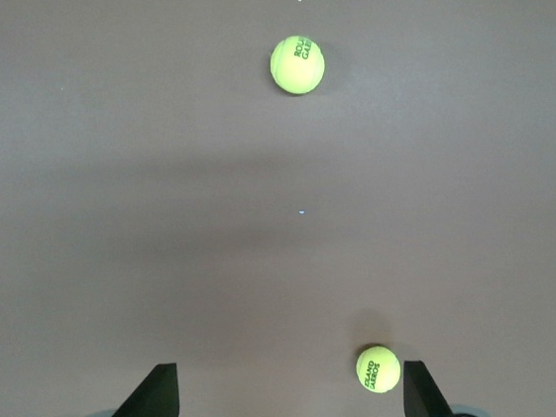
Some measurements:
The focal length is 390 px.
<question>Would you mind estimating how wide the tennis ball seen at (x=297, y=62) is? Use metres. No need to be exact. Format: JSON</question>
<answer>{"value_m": 0.07}</answer>
